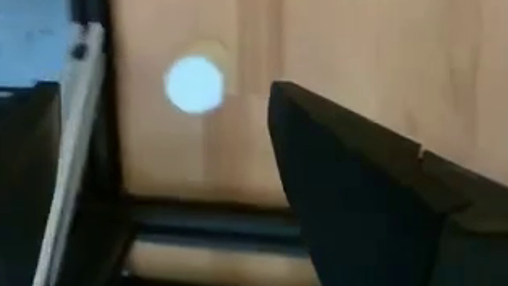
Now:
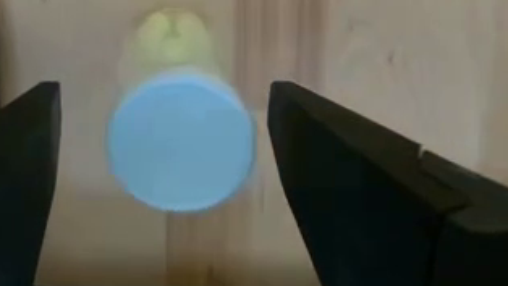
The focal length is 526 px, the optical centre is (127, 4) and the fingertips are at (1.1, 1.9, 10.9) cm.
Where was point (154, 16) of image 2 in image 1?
[198, 43]
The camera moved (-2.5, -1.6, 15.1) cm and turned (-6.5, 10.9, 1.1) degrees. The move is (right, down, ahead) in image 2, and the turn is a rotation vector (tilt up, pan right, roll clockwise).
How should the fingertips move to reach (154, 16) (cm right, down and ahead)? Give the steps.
Same point in image 1: (198, 43)
Lens distortion: small
Without the rotation = (198, 43) rotated by (6.5, -10.9, -1.1) degrees = (97, -17)
Parallax in x = 97 − 154 = -57 px
Pixels from centre = 97 − 127 = -30 px
Depth = (focal length × move right − pixels from centre × move ahead) ÷ parallax = (526 × (-2.5) − (-30) × 15.1) ÷ (-57) = (-1315 − (-453)) ÷ (-57) = -862 ÷ (-57) = 15.1 cm
Right of the camera = (x − centre x) × depth ÷ focal length = (154 − 127) × 15.1 ÷ 526 = 0.8 cm
Down from the camera = (y − centre y) × depth ÷ focal length = (16 − 4) × 15.1 ÷ 526 = 0.3 cm
From the fingertips = (right, down, depth) − fingertips = (0.8, 0.3, 15.1) − (1.1, 1.9, 10.9) = (-0.3, -1.6, 4.2) cm
If I closed now, would that point be between the fingertips? no
